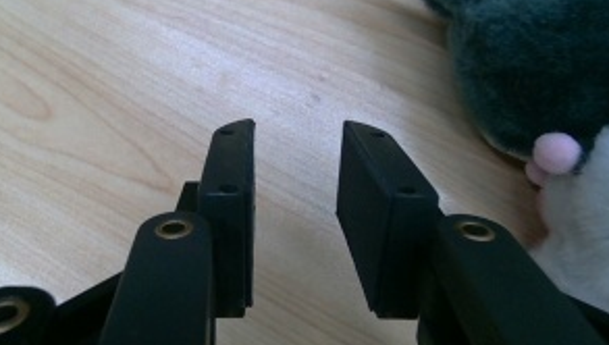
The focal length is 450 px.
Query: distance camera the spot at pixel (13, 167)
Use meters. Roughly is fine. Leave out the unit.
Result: 0.13
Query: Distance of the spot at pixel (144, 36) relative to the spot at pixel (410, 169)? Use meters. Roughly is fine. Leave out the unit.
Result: 0.11
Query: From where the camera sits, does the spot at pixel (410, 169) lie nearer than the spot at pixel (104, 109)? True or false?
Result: true
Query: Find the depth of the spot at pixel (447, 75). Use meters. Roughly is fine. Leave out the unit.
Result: 0.15
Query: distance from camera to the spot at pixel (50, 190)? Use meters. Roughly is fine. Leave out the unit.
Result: 0.13
